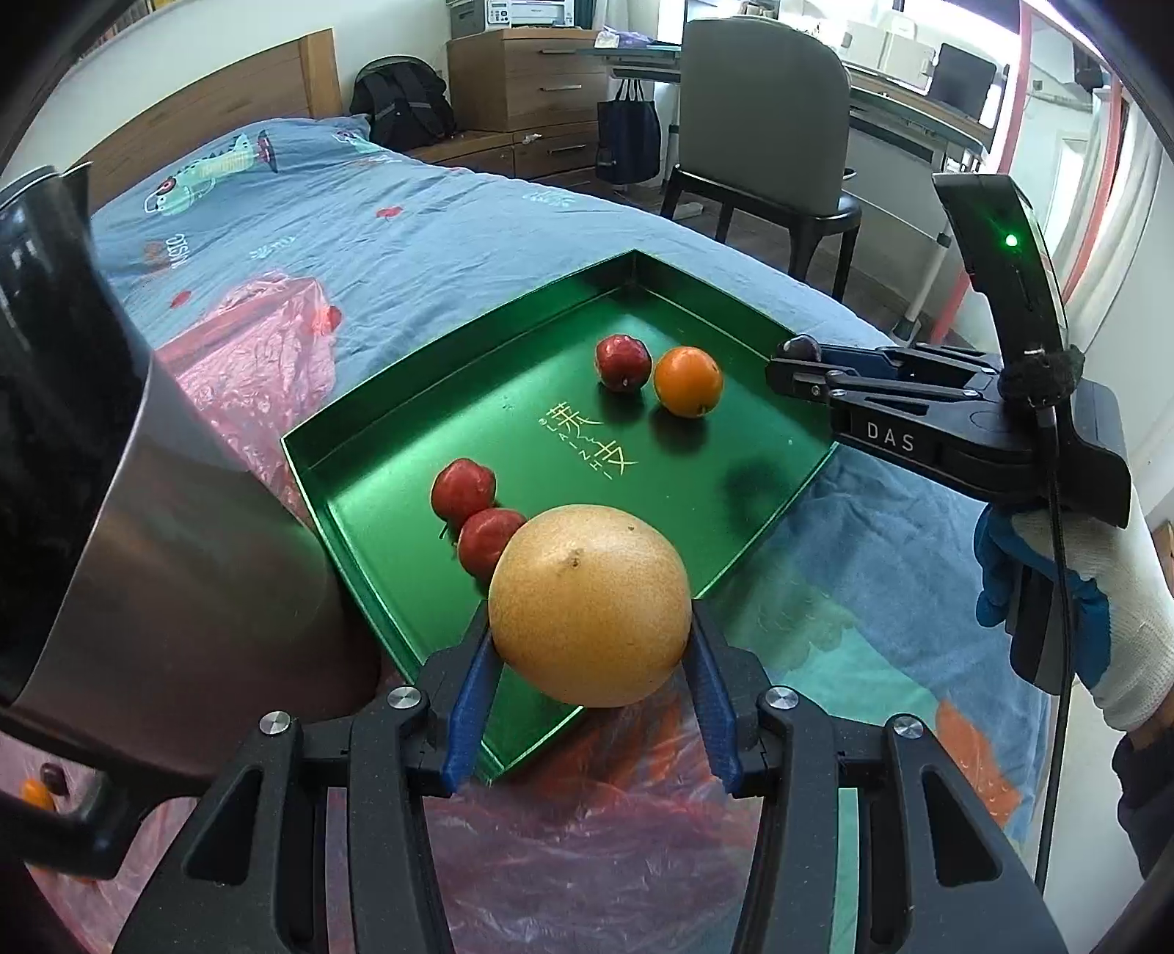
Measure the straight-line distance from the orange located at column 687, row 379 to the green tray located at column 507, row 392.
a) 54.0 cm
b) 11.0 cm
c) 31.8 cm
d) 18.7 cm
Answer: b
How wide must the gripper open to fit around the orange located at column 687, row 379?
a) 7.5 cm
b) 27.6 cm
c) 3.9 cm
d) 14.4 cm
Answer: c
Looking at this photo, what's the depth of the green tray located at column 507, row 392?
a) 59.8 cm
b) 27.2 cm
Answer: b
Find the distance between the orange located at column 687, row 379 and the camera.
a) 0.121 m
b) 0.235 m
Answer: b
